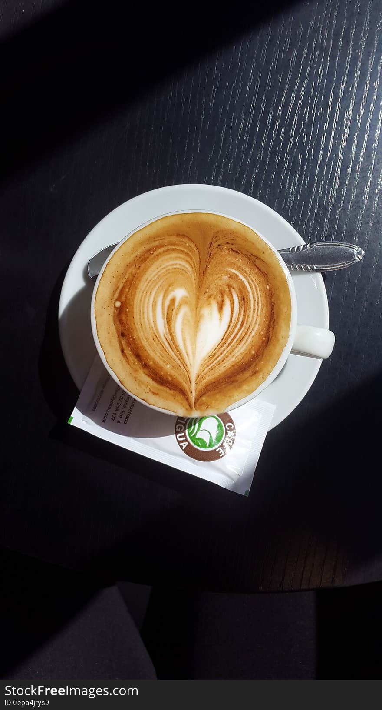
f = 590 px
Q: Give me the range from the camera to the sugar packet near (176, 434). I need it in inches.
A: 12.6 in
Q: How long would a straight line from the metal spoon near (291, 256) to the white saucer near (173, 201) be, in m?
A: 0.071 m
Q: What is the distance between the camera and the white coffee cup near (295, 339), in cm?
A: 29.0 cm
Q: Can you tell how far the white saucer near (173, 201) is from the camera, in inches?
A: 12.5 in
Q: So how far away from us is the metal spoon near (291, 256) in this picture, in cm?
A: 31.6 cm
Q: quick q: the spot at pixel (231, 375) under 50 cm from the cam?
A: yes
